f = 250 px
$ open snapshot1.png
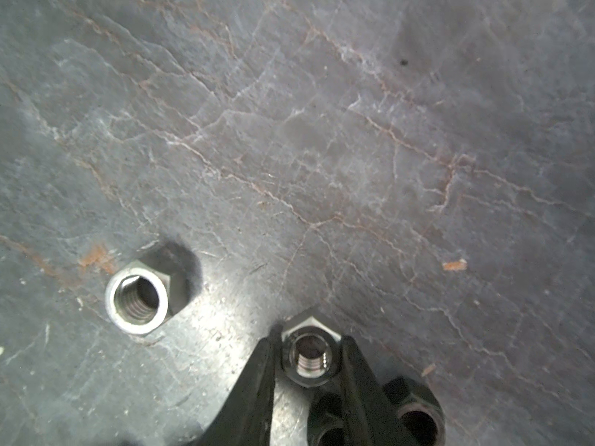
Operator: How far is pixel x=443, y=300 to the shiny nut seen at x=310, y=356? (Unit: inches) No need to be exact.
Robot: 2 in.
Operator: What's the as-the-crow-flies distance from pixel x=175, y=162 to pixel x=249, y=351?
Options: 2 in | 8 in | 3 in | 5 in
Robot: 3 in
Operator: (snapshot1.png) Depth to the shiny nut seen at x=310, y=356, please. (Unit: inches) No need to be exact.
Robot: 4 in.
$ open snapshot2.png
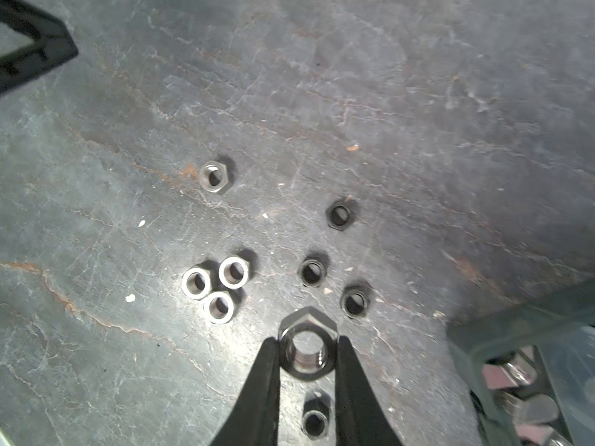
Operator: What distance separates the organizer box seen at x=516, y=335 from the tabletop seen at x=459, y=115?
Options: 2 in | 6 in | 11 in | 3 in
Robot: 6 in
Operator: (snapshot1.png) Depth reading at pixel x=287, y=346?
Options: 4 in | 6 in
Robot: 4 in
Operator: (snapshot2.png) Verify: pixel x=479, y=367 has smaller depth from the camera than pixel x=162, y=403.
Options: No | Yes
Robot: Yes
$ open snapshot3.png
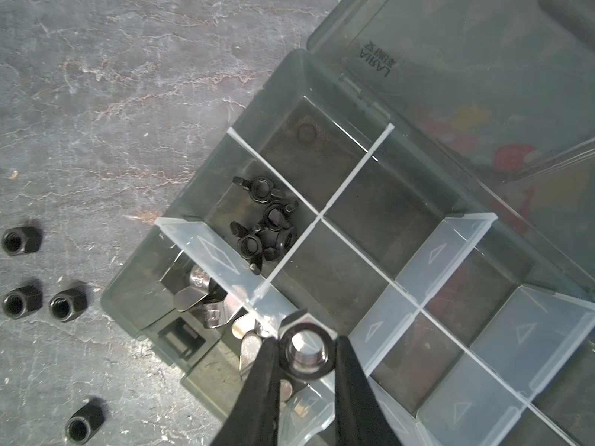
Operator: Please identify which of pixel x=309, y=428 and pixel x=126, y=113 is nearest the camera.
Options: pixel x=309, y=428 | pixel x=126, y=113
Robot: pixel x=309, y=428
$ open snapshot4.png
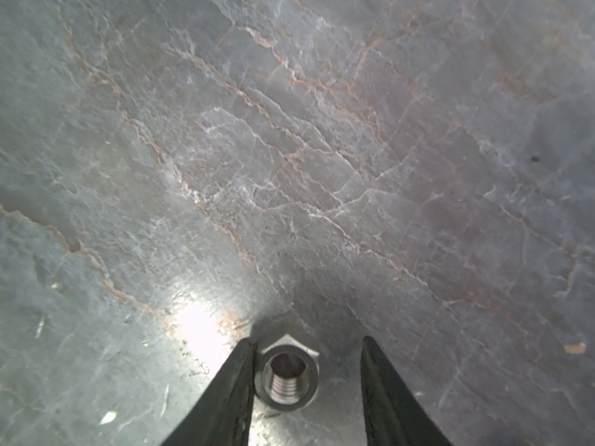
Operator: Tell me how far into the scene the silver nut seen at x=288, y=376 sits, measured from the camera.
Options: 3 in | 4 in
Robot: 4 in
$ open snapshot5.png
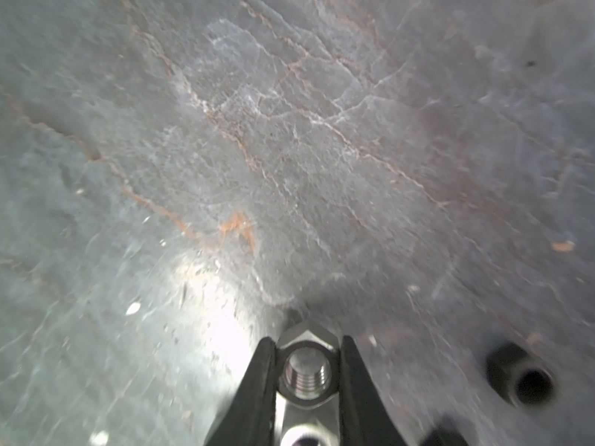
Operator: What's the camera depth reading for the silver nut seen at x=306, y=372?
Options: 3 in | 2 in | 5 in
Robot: 3 in
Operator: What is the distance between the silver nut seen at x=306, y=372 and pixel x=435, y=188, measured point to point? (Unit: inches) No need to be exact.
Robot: 3 in.
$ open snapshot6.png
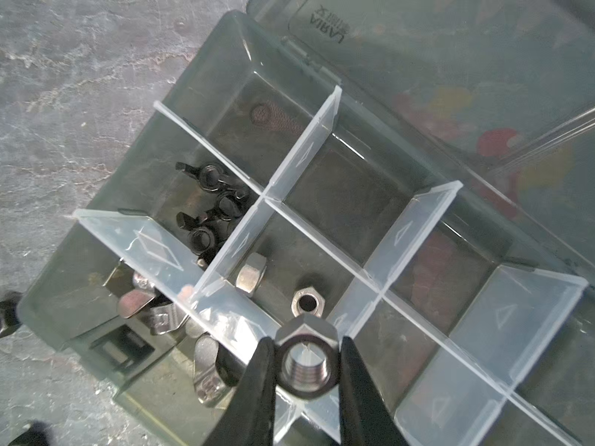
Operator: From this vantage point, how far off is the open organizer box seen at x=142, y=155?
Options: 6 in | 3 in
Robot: 6 in
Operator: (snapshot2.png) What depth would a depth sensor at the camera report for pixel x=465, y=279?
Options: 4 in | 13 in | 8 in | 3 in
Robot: 8 in
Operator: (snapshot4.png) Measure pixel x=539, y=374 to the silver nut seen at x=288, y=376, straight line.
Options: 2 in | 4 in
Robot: 4 in
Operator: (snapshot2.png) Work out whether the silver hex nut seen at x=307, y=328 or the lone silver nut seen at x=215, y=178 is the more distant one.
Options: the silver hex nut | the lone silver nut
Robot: the lone silver nut
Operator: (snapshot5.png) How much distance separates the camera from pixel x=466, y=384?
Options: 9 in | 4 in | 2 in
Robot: 4 in
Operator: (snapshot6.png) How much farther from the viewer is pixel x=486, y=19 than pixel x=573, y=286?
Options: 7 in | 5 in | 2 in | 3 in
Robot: 2 in
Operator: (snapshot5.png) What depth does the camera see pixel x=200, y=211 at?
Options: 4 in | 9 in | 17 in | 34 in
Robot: 4 in
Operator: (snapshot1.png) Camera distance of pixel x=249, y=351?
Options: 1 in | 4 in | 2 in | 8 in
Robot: 4 in
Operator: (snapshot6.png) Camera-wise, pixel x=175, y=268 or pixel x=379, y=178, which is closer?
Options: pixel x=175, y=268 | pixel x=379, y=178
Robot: pixel x=175, y=268
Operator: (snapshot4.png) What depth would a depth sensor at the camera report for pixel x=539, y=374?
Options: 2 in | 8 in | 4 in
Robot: 4 in
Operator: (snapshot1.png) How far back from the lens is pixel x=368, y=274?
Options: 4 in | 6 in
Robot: 4 in
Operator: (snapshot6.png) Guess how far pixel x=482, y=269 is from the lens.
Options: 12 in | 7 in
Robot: 7 in
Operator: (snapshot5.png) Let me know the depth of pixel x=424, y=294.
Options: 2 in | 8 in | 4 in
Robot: 4 in
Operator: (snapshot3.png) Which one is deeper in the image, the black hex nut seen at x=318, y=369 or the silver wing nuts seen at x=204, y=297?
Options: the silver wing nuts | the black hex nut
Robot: the silver wing nuts
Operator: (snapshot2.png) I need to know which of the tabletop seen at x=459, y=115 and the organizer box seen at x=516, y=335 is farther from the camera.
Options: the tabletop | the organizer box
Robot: the tabletop
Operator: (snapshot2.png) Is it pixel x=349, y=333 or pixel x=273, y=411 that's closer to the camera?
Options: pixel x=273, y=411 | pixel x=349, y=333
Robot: pixel x=273, y=411
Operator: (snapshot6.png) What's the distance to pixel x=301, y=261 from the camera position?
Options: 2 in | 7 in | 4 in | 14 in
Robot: 7 in
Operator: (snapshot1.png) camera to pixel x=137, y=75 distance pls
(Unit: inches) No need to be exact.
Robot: 4 in.
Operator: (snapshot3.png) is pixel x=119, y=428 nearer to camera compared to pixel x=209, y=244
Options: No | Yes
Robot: No
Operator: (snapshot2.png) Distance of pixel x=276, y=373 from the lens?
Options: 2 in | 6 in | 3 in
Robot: 3 in
